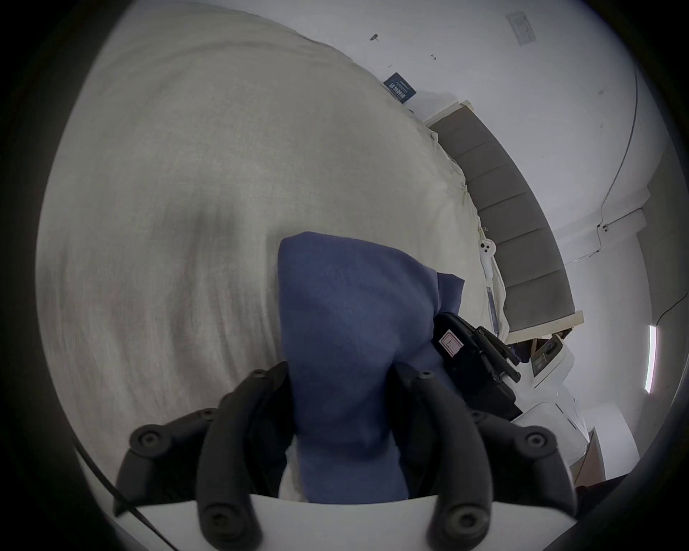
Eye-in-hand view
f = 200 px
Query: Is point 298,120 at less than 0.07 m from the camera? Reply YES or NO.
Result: NO.
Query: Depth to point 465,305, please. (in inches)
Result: Approximately 13.5 in.
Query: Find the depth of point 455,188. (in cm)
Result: Approximately 59.6 cm.
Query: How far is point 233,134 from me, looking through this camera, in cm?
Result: Approximately 11.0 cm.
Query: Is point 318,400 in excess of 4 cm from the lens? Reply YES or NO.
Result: YES.
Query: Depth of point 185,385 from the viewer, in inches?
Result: Approximately 2.6 in.
